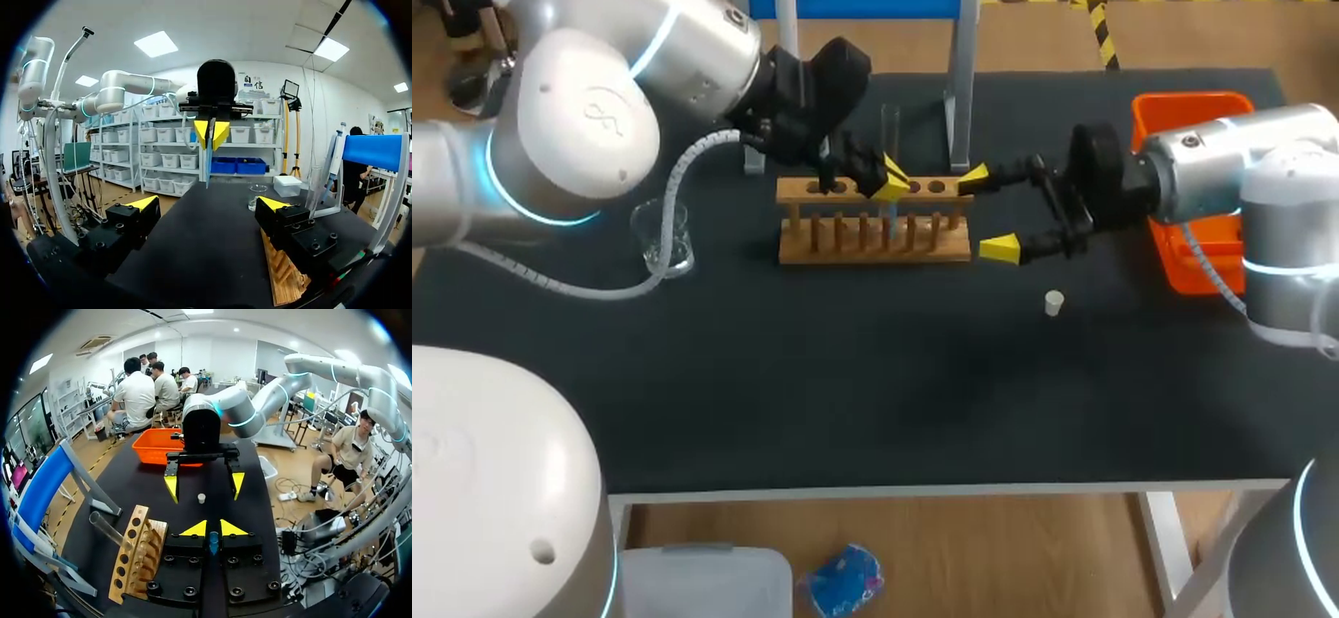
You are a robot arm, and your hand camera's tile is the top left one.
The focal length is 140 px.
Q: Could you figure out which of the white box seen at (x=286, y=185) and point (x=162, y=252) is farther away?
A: In this photo, of the white box seen at (x=286, y=185) and point (x=162, y=252), the more distant one is the white box seen at (x=286, y=185).
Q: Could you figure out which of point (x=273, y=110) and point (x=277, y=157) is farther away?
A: In this photo, of point (x=273, y=110) and point (x=277, y=157), the more distant one is point (x=277, y=157).
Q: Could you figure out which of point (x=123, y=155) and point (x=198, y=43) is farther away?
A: In this photo, of point (x=123, y=155) and point (x=198, y=43), the more distant one is point (x=123, y=155).
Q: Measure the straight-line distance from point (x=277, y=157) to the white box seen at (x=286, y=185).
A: The actual distance between point (x=277, y=157) and the white box seen at (x=286, y=185) is close to 1.84 m.
